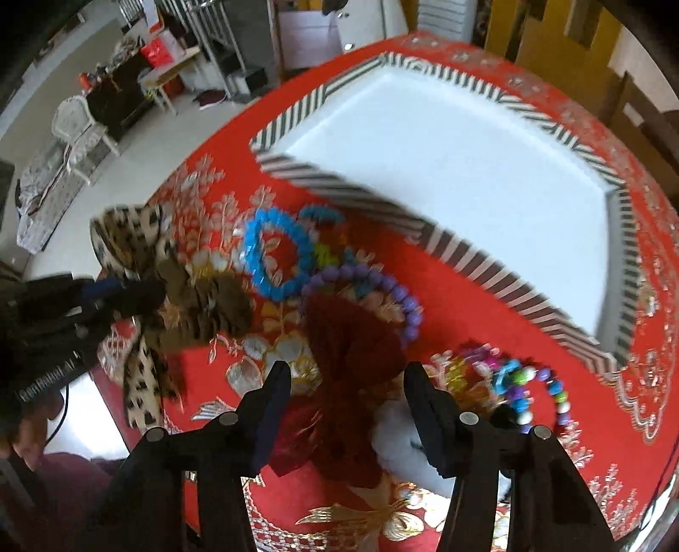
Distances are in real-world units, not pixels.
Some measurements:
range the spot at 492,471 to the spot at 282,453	12 centimeters
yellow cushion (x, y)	no yellow cushion in this image
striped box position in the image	340,187
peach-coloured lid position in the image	peach-coloured lid not found
